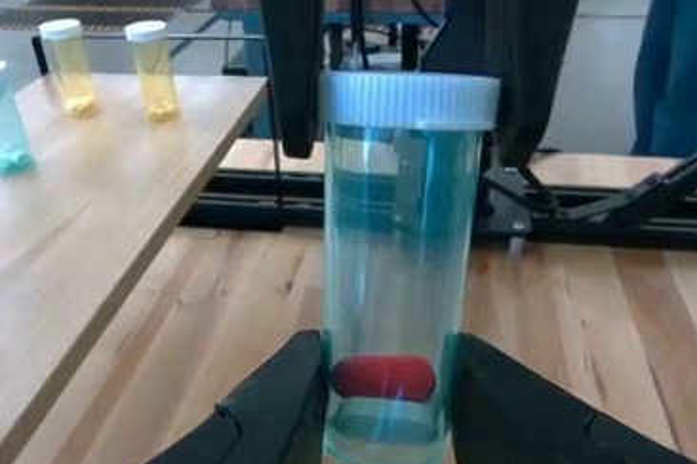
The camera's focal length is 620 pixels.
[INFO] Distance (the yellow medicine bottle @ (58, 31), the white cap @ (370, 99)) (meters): 0.405
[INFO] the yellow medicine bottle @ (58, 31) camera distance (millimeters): 416
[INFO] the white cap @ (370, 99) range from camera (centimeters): 8.6
